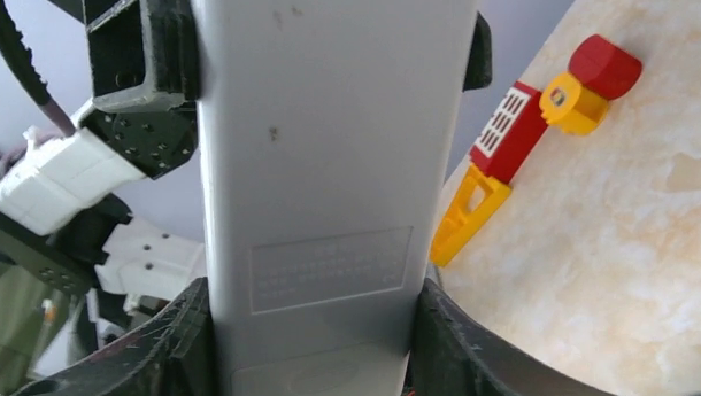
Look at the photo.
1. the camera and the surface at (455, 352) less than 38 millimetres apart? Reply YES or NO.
NO
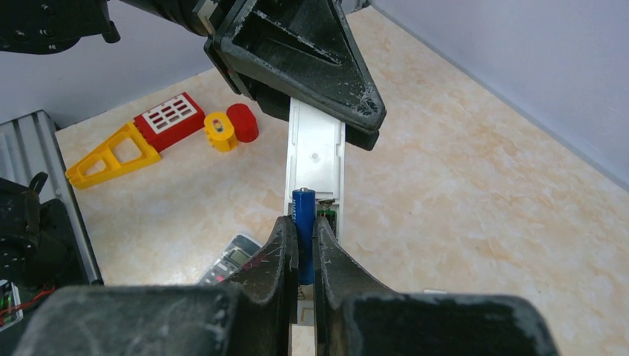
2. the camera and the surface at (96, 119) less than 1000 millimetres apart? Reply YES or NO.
YES
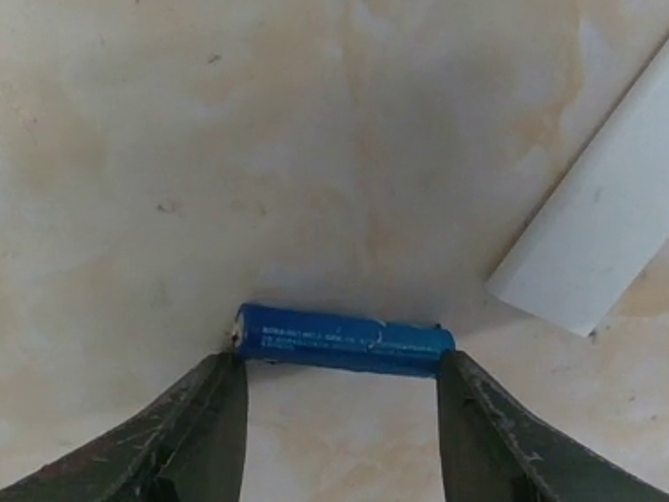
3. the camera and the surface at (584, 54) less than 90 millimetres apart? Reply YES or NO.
NO
